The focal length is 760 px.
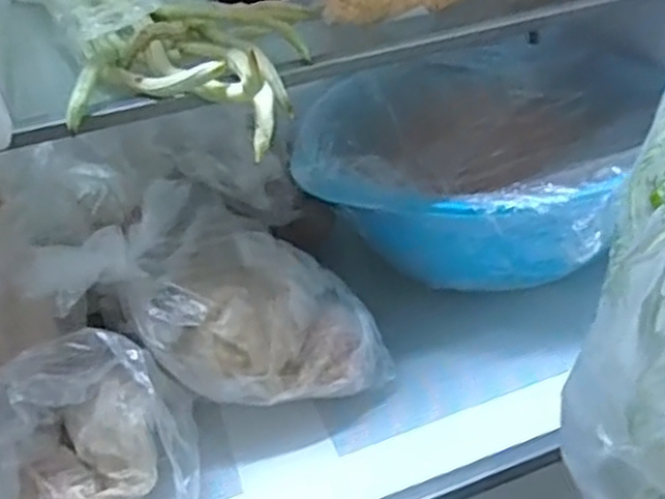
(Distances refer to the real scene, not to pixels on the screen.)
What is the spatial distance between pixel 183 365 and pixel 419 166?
8.61 inches

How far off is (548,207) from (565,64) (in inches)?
9.82

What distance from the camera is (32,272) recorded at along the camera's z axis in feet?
1.323

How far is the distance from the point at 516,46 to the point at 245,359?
0.403m

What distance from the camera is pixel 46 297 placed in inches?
15.95

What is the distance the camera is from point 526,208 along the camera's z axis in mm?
436

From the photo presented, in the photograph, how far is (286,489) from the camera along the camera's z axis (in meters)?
0.438

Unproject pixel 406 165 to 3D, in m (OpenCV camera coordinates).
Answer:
(0.055, -0.061, 0.539)

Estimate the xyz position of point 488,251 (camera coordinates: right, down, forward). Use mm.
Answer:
(102, 0, 486)

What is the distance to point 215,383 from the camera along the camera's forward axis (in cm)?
42.8

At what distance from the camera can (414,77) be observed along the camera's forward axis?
2.091 feet

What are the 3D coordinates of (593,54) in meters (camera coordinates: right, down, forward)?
(0.225, -0.168, 0.629)

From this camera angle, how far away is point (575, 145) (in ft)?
1.785

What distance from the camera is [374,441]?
450 mm

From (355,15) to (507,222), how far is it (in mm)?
148

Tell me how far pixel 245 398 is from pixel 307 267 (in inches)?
3.40

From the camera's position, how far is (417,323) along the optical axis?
57.2 centimetres
